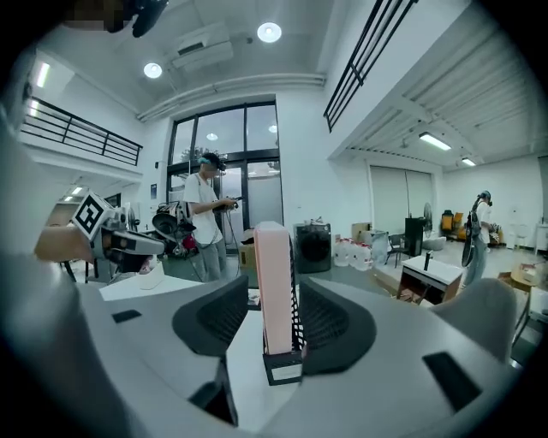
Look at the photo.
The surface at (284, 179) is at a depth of 3.01 m.
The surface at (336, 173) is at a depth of 2.95 m.
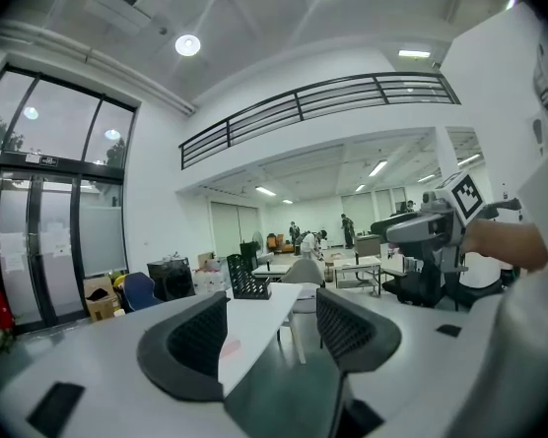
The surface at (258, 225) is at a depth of 7.07 m.
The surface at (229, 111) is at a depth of 2.99 m.
